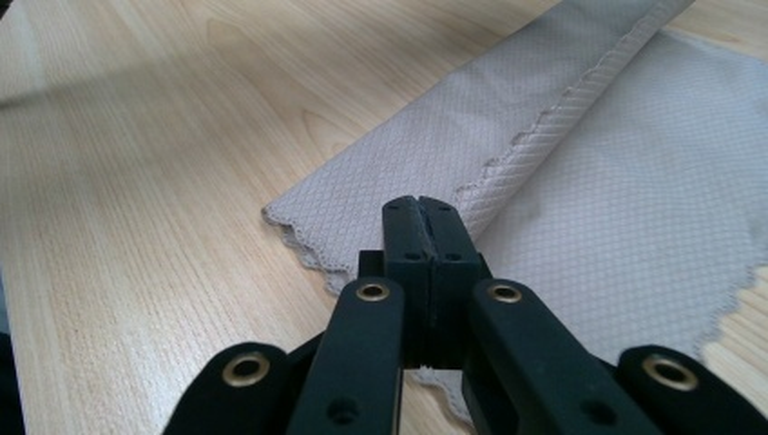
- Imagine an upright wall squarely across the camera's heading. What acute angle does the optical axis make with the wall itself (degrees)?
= 36
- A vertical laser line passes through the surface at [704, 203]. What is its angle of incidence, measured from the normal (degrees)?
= 2
